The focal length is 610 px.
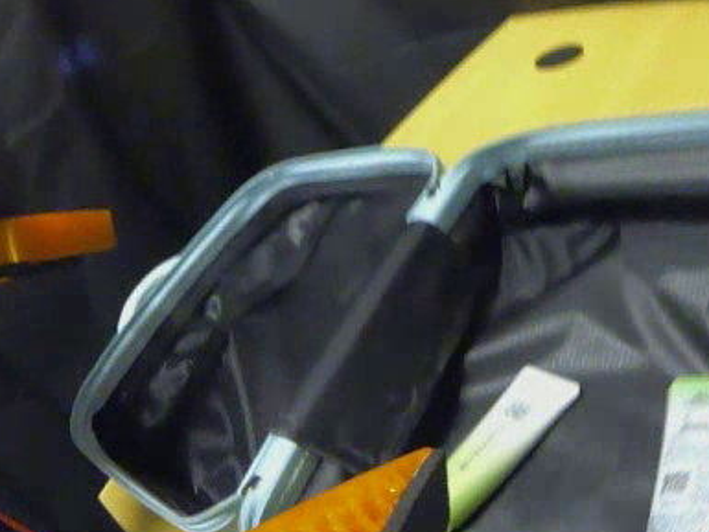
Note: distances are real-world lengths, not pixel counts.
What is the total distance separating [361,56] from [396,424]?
25.72 inches

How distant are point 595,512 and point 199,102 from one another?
720mm

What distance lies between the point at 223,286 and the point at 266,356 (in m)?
0.092

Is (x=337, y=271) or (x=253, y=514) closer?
(x=253, y=514)

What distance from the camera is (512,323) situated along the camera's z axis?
0.356 metres

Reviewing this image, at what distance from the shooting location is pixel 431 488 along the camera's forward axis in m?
0.129

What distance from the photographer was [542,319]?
1.129 ft

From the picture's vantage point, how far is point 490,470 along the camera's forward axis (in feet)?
0.943

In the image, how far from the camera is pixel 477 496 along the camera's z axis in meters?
0.283

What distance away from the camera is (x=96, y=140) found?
2.500 feet

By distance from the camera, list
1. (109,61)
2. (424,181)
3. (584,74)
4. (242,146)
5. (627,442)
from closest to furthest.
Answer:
(627,442) → (424,181) → (584,74) → (109,61) → (242,146)

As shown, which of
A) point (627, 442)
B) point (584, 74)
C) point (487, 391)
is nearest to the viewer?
point (627, 442)

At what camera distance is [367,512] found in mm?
115

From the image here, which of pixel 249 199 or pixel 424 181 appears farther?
pixel 249 199

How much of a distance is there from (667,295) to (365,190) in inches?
10.36

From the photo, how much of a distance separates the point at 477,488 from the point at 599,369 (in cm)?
10.0

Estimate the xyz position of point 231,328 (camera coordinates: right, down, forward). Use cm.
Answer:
(-10.1, 5.6, 46.2)

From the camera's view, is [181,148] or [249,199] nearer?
[249,199]

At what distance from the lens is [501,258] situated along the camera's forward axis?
39.6 centimetres

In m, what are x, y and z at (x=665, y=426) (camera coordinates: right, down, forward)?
(0.138, 0.090, 0.239)

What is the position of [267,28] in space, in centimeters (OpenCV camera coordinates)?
(-15.2, -37.7, 80.3)

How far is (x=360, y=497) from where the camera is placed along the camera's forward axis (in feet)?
0.402

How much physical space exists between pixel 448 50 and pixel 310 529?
28.39 inches
